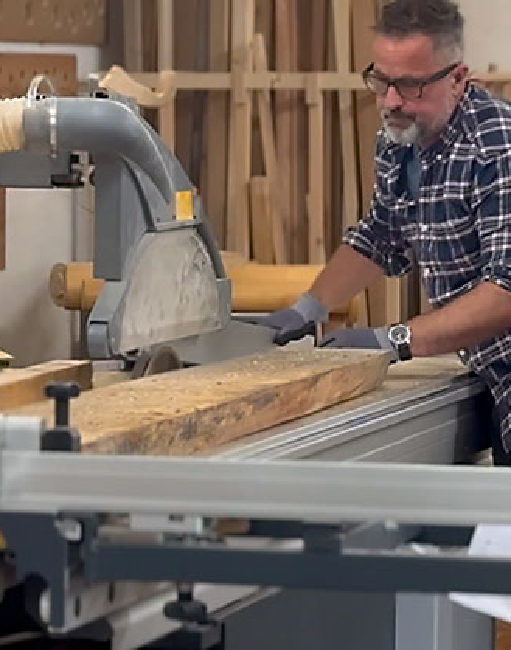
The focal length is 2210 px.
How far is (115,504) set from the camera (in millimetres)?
2333

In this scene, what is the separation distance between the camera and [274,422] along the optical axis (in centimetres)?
313

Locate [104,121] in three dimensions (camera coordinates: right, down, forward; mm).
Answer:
(-213, -287, 3128)

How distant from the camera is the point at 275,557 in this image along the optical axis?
2.27m

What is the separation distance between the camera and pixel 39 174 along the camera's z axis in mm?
3309

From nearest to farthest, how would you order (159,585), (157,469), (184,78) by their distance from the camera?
(157,469), (159,585), (184,78)

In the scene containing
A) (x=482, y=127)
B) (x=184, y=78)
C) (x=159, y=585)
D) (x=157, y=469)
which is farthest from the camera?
(x=184, y=78)

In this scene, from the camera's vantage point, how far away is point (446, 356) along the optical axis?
440cm

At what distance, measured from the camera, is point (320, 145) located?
678 cm

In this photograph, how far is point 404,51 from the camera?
404 centimetres

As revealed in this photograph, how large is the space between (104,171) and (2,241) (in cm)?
336

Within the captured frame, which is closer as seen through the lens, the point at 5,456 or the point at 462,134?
the point at 5,456

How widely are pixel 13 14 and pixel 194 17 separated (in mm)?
891

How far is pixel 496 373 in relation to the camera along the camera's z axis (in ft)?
13.3

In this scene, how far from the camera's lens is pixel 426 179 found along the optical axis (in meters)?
4.07

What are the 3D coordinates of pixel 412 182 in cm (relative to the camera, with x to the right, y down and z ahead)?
(30, -27, 418)

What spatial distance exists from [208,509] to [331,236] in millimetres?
4615

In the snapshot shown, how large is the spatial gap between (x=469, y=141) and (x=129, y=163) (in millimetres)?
1022

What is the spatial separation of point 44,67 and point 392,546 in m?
4.51

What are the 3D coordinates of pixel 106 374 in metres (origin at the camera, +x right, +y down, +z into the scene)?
(-0.23, 0.08, 3.42)

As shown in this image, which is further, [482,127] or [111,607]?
[482,127]

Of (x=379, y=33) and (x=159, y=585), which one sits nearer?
(x=159, y=585)

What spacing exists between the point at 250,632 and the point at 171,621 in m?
0.42
